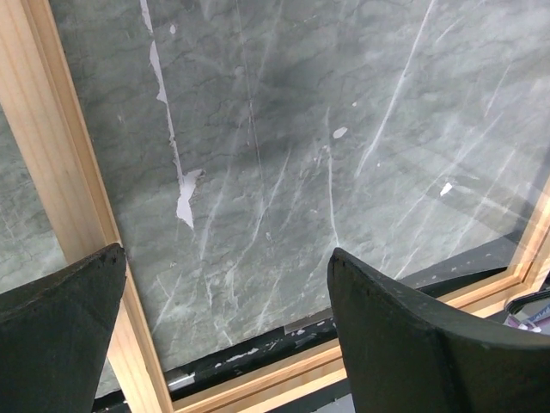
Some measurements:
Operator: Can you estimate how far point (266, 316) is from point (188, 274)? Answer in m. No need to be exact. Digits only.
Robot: 0.07
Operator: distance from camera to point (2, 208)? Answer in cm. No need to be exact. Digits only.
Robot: 14
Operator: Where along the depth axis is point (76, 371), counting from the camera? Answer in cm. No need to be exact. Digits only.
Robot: 10
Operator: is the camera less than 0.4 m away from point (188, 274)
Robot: yes
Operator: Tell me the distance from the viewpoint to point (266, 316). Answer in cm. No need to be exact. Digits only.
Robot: 25
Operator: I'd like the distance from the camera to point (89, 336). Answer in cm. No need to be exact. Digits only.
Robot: 11
